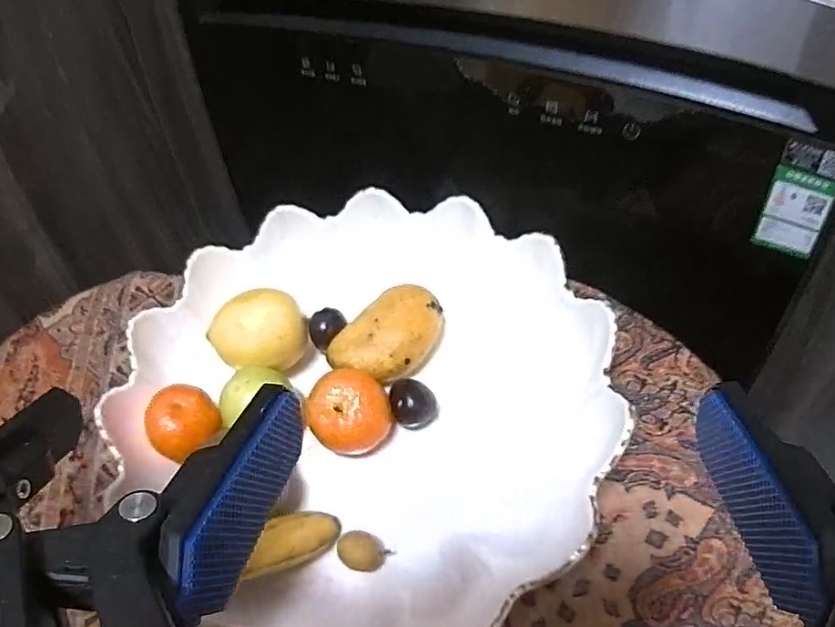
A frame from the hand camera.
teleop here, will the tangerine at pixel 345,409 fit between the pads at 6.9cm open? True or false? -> true
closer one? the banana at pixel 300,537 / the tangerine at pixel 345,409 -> the banana
